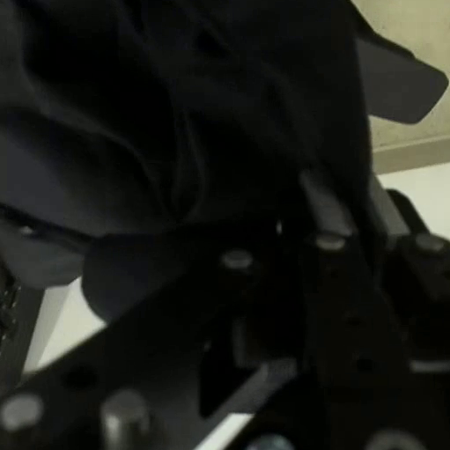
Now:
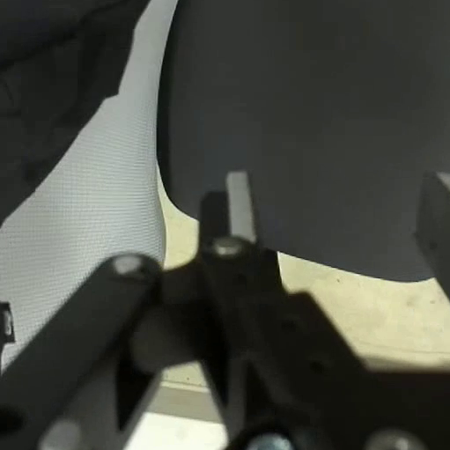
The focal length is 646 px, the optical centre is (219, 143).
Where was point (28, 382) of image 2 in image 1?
on the gripper
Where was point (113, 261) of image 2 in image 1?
on the gripper
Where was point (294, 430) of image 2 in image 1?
on the gripper
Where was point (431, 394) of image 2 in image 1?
on the gripper
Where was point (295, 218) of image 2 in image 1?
out of view
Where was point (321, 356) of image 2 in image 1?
on the gripper
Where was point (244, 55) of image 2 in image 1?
out of view
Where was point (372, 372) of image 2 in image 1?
on the gripper
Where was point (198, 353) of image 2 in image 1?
on the gripper
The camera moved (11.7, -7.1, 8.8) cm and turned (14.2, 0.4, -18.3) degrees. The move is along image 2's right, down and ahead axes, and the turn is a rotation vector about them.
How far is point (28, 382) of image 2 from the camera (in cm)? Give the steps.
Same point in image 1: it moves with the camera, so can't triangulate
Depth ≈ 8.9 cm
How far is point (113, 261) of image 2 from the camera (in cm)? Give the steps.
Same point in image 1: it moves with the camera, so can't triangulate
Depth ≈ 11.7 cm
